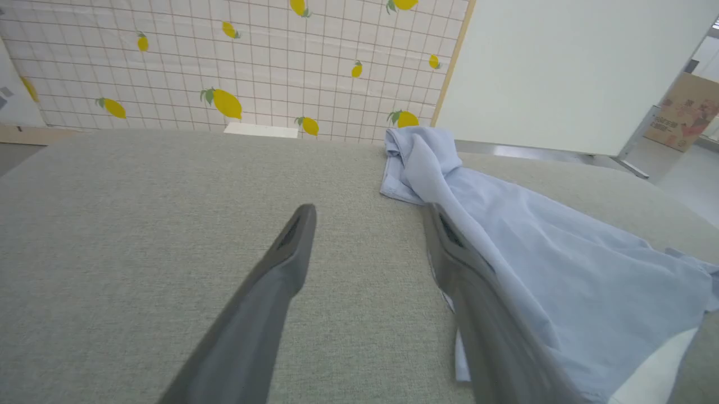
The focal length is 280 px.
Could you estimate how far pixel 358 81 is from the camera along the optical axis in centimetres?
85.1

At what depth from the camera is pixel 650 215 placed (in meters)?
0.397

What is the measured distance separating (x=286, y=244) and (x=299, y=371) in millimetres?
132

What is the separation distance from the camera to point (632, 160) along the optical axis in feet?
4.854

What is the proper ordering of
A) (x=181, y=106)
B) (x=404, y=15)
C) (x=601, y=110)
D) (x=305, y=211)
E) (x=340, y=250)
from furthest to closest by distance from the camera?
(x=601, y=110), (x=181, y=106), (x=404, y=15), (x=340, y=250), (x=305, y=211)

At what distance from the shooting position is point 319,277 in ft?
0.732

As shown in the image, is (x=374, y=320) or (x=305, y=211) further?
(x=374, y=320)

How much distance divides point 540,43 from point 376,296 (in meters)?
1.216

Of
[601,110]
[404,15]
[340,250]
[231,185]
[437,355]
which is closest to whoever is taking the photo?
[437,355]

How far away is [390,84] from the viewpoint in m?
0.869

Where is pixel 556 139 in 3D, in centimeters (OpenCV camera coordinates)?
(94.6, -24.7, 129.1)

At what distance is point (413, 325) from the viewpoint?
0.205m

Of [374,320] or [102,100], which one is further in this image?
[102,100]

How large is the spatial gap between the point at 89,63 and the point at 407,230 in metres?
1.009

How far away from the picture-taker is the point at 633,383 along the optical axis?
192mm

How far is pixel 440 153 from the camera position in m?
0.369

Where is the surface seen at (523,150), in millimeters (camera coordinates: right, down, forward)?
(793, -197, 1306)

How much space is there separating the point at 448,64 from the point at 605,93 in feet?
2.852

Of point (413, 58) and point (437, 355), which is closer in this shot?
point (437, 355)

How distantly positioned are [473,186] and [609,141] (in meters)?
1.520

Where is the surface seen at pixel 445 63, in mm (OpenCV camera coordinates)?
(268, -399, 848)

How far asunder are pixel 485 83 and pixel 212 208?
113.2 cm

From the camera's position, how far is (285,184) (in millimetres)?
313
